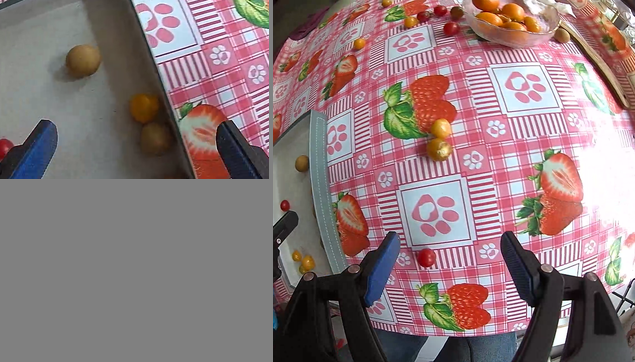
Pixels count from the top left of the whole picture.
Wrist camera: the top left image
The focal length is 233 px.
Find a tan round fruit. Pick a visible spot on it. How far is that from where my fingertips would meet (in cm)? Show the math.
Where the fingertips would meet: pixel (135, 119), depth ≈ 13.1 cm
Tan round fruit: pixel (82, 60), depth ≈ 17.4 cm
Ahead = object depth - fingertip depth = 17.4 - 13.1 = 4.3 cm
Right of the fingertips ≈ -4.0 cm
Down from the fingertips ≈ -3.4 cm
Distance = √(ahead² + right² + down²) = √(4.3² + (-4.0)² + (-3.4)²) = 6.8 cm
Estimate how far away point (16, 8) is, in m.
0.190
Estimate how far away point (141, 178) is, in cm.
17.2
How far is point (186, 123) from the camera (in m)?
0.188
